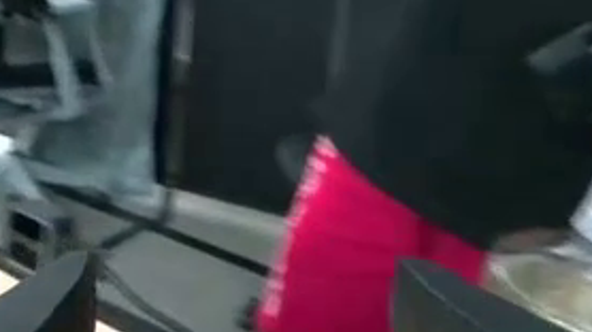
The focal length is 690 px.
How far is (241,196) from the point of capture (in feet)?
8.38

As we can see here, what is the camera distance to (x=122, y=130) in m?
2.55

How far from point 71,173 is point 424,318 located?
2.65 m

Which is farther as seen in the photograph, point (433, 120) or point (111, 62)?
point (111, 62)

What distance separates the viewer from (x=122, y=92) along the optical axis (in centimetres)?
248.5

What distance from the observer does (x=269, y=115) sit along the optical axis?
243.2cm

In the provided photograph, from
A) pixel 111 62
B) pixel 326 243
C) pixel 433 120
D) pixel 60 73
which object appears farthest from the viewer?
pixel 111 62

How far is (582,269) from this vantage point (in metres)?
0.18

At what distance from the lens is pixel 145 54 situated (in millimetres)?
2429

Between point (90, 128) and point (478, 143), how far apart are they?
209.4 centimetres

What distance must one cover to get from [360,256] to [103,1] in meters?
1.82

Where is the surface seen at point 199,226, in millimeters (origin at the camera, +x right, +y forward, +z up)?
(-364, 2536, -225)

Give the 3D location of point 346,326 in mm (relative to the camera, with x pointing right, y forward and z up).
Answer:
(56, 835, -191)

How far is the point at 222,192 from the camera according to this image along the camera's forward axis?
8.449ft

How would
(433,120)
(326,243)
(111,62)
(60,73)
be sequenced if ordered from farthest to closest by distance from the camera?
(111,62) > (60,73) > (326,243) > (433,120)

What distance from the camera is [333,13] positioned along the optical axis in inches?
88.98

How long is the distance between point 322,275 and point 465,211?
0.658ft

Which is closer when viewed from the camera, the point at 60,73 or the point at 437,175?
the point at 437,175

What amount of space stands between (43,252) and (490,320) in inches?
17.15

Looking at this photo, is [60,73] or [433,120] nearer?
[433,120]

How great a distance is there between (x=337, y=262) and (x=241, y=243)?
165.0cm

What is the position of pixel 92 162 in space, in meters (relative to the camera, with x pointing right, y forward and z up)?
(-0.789, 2.592, 0.013)

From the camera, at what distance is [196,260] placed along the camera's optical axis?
7.601 feet
